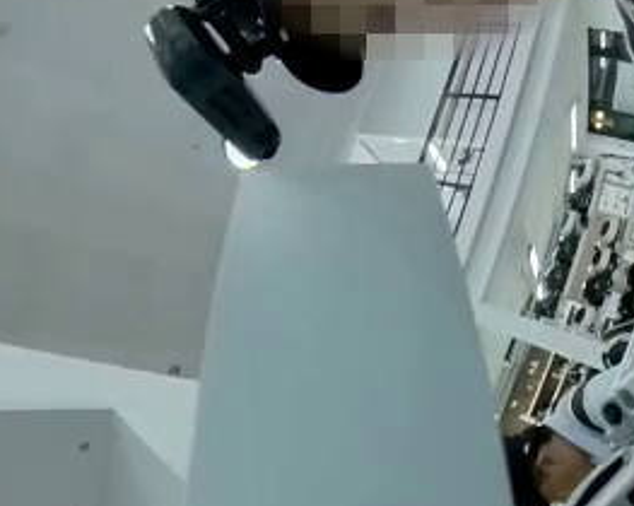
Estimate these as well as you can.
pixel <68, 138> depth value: 3.44 m
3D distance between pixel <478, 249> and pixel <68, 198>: 4.28 m
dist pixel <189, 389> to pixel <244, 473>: 1.49 m
